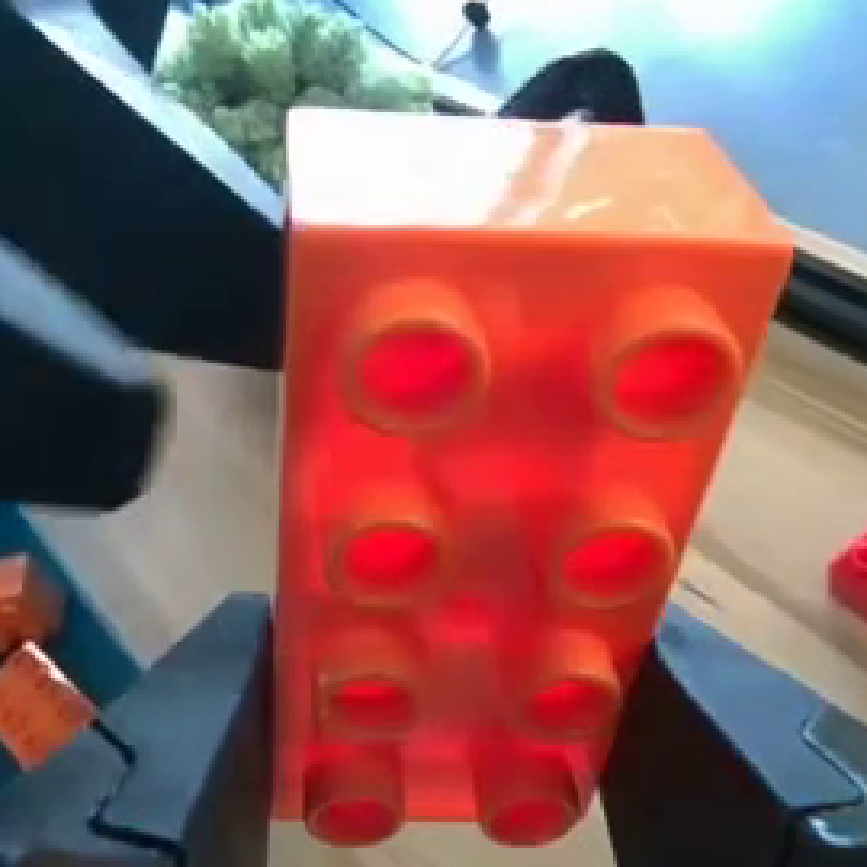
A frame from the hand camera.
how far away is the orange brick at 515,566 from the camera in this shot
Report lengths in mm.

82 millimeters

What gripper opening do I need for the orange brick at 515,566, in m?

0.032 meters

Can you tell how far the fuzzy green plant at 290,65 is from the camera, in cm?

38.1 centimeters

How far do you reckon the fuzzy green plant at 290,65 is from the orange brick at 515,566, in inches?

13.2 inches

